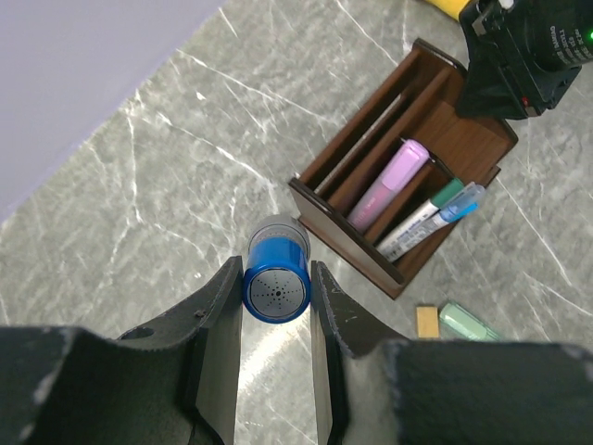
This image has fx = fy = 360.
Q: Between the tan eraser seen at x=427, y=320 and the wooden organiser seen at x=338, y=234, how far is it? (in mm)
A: 150
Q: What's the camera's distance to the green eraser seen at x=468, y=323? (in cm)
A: 38.5
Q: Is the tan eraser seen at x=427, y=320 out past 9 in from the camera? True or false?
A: True
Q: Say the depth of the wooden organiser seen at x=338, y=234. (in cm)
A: 33.8
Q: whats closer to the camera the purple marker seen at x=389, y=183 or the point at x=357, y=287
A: purple marker seen at x=389, y=183
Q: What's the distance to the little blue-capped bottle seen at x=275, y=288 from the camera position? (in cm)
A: 14.0
